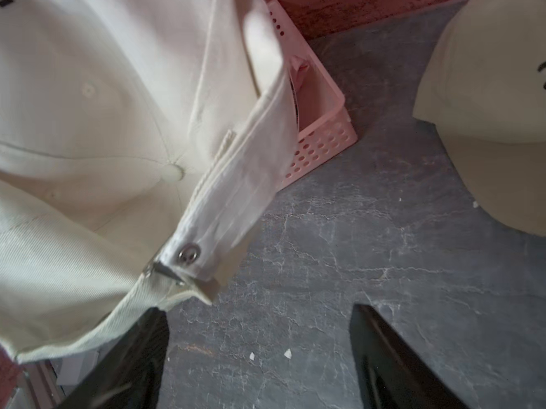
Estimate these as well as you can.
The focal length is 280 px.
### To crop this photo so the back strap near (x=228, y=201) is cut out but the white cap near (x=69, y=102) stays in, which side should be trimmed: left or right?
Right

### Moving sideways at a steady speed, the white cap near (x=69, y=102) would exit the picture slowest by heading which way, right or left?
Right

